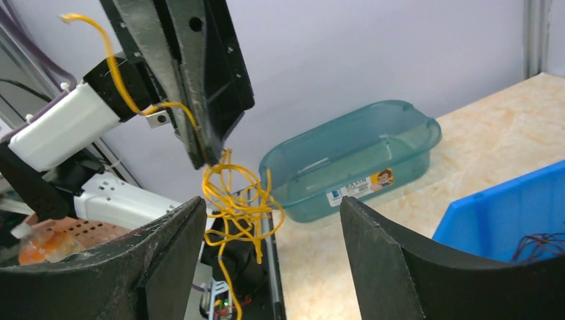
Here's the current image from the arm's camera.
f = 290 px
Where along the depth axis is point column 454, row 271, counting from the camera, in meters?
About 0.056 m

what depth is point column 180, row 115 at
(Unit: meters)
About 0.143 m

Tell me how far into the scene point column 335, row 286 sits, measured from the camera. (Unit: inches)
About 17.5 in

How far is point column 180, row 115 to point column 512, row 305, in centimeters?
About 13.9 cm

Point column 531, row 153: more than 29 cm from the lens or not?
Yes

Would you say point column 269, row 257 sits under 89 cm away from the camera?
Yes

